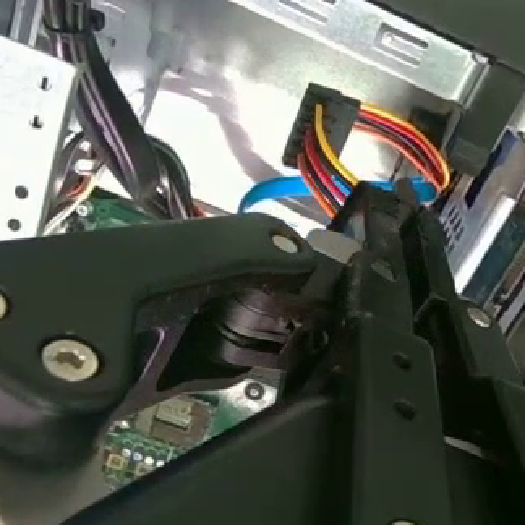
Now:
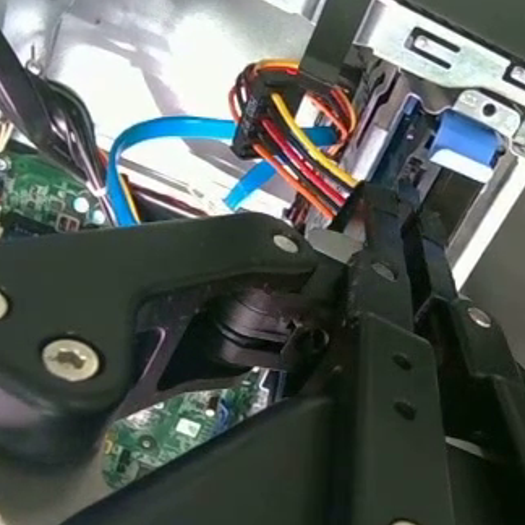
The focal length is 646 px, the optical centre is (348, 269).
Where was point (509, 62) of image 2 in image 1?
out of view
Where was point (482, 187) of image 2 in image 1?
out of view
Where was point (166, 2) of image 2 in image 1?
[247, 52]
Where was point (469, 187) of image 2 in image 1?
out of view
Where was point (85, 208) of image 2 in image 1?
hidden
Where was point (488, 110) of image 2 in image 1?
out of view
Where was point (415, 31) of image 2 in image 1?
out of view
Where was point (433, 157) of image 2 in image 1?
out of view
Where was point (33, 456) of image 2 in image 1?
on the gripper
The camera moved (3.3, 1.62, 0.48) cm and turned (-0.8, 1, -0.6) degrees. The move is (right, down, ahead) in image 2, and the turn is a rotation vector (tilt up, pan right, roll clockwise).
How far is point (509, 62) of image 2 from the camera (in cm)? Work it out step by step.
In image 1: out of view, so can't triangulate
Depth ≈ 14.5 cm
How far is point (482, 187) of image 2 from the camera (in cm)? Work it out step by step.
In image 1: out of view, so can't triangulate
Depth ≈ 17.6 cm
